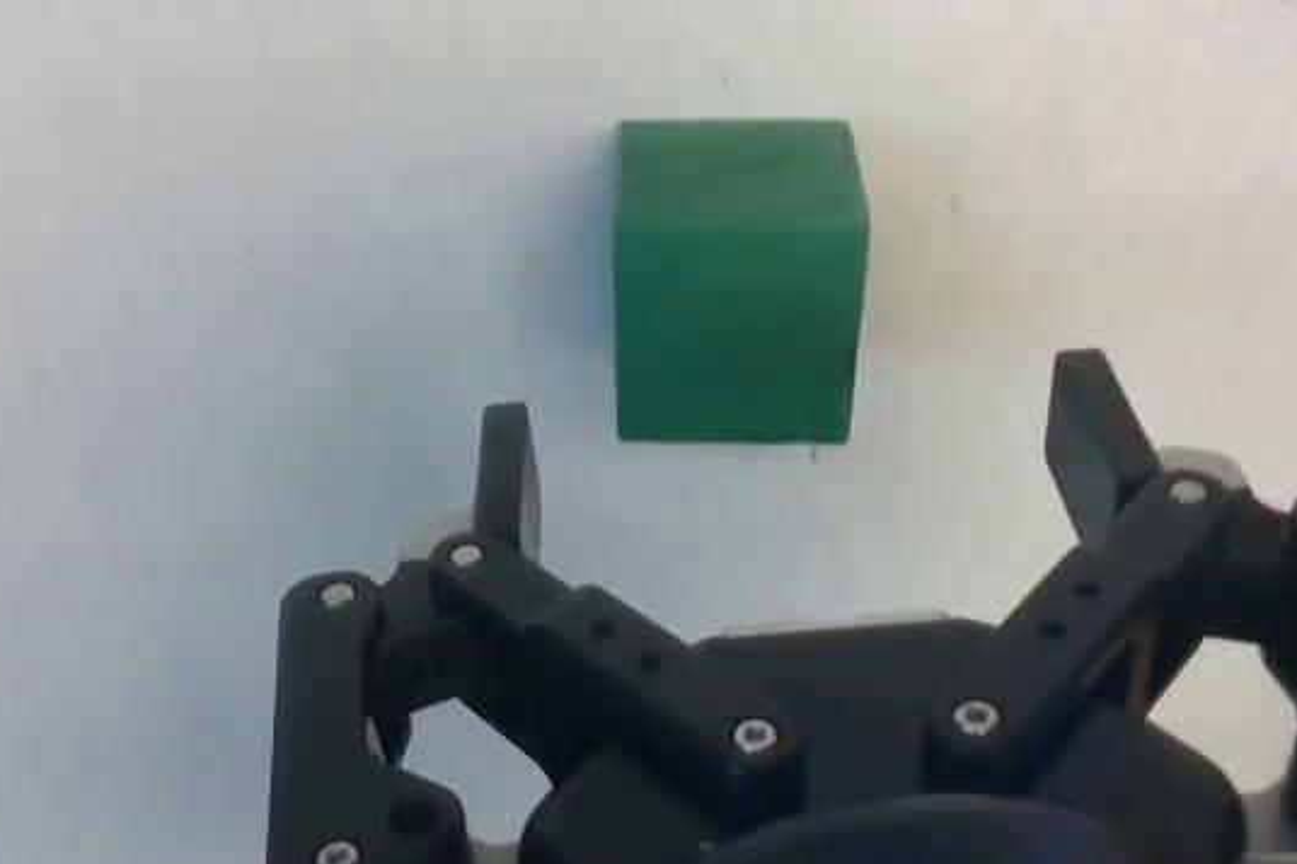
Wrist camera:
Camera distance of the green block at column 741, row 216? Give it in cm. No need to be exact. Around 27 cm.
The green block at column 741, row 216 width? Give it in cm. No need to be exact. Around 5 cm.
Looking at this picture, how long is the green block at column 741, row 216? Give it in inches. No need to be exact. Around 3 in.
